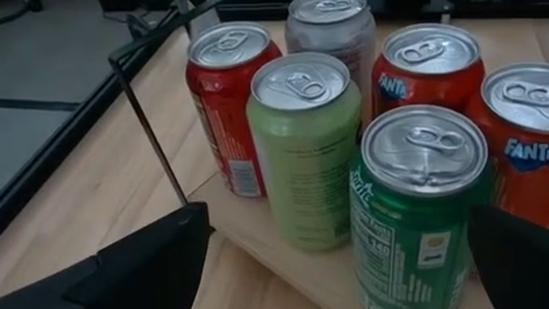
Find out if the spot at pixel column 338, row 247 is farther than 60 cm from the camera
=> no
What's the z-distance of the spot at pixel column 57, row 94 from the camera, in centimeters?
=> 233 cm
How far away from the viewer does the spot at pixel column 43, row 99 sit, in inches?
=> 91 in
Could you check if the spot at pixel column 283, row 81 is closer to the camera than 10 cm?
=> no
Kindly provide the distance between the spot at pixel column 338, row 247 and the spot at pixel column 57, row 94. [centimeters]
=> 240 cm
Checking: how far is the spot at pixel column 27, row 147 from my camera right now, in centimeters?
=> 201 cm
